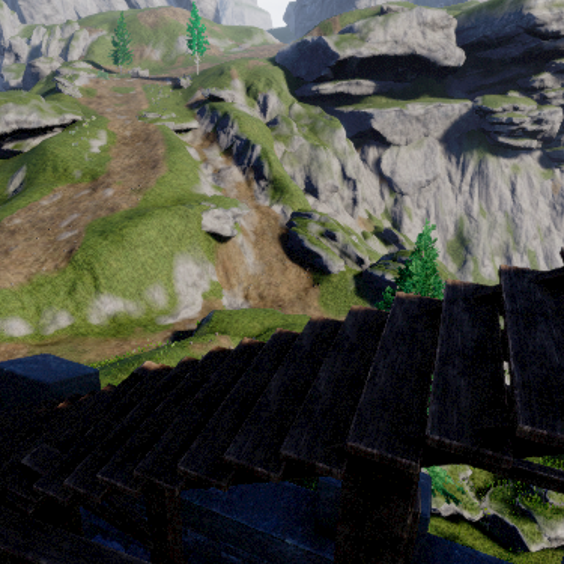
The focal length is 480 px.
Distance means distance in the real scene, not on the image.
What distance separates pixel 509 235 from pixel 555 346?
8003 cm

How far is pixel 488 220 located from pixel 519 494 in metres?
60.2

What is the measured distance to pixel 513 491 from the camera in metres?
23.1

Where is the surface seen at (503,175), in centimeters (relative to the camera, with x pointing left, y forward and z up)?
(-3314, 7613, 1664)

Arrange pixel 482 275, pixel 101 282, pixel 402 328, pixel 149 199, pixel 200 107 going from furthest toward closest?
pixel 482 275 > pixel 200 107 > pixel 149 199 > pixel 101 282 > pixel 402 328

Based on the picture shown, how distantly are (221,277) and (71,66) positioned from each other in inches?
2006

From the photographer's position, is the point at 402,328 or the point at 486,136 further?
the point at 486,136

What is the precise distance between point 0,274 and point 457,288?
1456 inches

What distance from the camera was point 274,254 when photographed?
46.3 m

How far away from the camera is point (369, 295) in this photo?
1719 inches

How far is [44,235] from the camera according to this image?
38.1 m

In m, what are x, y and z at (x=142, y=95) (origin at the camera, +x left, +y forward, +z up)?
(20.67, 67.17, 27.62)

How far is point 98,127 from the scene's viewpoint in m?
54.8

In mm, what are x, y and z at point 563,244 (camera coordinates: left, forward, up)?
(-41575, 76767, 6107)

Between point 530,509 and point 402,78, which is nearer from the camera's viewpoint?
point 530,509

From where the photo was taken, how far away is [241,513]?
713 cm

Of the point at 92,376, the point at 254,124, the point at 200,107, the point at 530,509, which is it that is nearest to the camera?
the point at 92,376

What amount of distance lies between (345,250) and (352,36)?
4121cm

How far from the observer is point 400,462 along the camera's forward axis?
2388mm

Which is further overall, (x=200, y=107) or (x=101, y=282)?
(x=200, y=107)

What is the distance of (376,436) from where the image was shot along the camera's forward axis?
2499 mm

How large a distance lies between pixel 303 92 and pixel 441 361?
248 feet

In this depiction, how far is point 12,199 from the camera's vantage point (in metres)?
44.9
